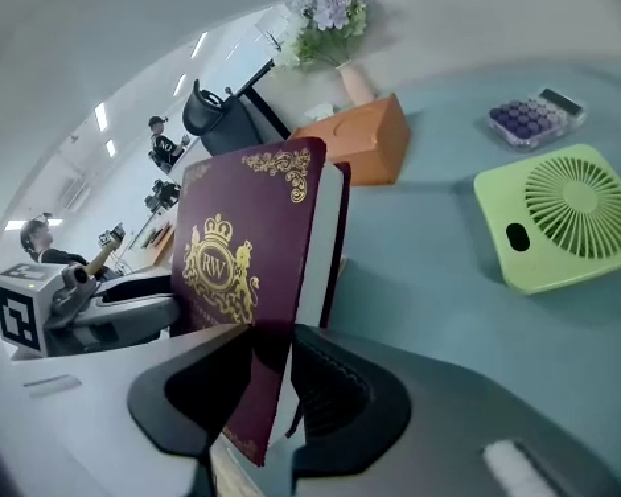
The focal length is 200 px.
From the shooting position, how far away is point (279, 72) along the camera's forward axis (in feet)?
1.608

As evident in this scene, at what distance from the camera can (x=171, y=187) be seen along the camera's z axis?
3.663m

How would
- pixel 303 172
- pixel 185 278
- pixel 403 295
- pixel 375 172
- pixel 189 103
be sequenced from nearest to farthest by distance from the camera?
pixel 303 172 < pixel 185 278 < pixel 403 295 < pixel 375 172 < pixel 189 103

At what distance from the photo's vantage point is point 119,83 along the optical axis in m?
1.088

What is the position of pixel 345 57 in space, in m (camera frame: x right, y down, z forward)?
(0.109, -0.467, 0.370)

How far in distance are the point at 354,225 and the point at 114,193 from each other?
19.069 feet

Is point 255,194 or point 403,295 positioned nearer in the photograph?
point 255,194

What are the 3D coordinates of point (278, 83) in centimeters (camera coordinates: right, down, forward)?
(-9.1, -55.5, 53.5)

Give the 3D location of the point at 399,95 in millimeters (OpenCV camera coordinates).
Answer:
(238, -368, 403)

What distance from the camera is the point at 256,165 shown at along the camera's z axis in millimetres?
104

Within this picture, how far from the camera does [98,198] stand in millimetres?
3136

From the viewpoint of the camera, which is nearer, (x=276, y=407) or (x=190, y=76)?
(x=276, y=407)

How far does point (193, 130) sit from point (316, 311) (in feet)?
3.323

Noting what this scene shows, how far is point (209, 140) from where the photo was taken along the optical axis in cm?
80.2

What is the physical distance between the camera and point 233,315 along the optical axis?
0.380 feet

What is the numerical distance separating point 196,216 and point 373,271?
0.644ft

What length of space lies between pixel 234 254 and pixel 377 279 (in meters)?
0.170

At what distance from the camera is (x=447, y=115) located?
284mm

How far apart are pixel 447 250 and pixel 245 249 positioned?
203 millimetres

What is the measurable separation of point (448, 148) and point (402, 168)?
0.078m

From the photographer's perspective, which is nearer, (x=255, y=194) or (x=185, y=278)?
(x=255, y=194)

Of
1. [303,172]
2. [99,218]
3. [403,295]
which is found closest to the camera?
[303,172]

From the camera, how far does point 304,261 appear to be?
0.099 meters
